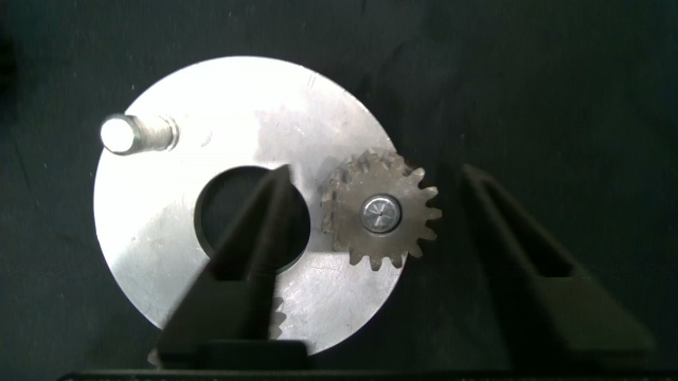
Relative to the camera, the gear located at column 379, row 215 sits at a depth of 4.5 inches.
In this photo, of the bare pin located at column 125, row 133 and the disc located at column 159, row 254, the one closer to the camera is the bare pin.
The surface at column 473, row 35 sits 5.5 inches from the camera.
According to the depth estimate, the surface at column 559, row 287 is 3.0 inches from the camera.
